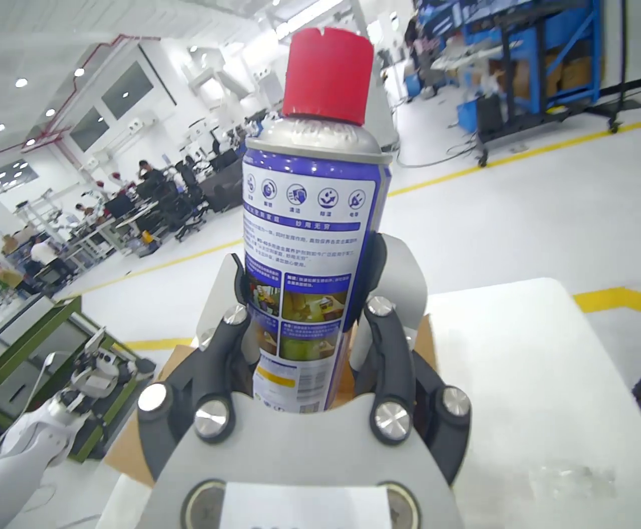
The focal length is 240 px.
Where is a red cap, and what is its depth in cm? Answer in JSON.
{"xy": [330, 63], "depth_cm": 7.8}
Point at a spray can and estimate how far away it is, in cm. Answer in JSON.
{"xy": [317, 175], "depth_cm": 7.7}
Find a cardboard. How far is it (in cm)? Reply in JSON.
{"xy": [125, 456], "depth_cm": 35.6}
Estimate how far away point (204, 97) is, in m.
5.090
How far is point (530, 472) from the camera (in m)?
0.280
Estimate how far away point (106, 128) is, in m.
5.472
